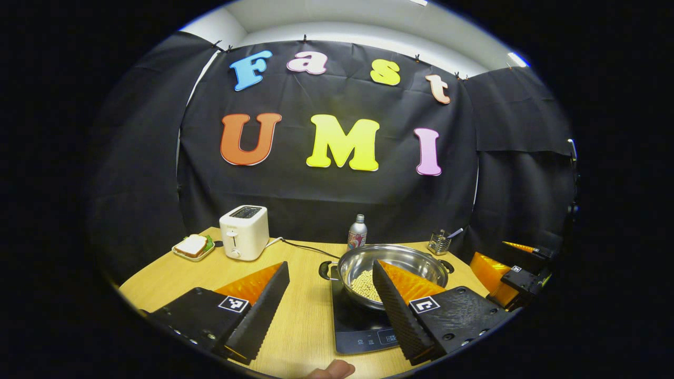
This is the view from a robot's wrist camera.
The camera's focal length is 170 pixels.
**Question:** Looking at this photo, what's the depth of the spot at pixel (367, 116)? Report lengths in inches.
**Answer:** roughly 26.4 in

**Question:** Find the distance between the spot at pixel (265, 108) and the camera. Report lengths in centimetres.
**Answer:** roughly 60.6 cm

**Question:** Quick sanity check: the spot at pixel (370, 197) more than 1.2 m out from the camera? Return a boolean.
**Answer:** false

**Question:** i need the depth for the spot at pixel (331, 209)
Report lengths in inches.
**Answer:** roughly 28.1 in

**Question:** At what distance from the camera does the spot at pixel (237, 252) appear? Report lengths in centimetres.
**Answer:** roughly 39.5 cm

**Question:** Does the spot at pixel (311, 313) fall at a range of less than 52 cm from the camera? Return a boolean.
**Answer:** true

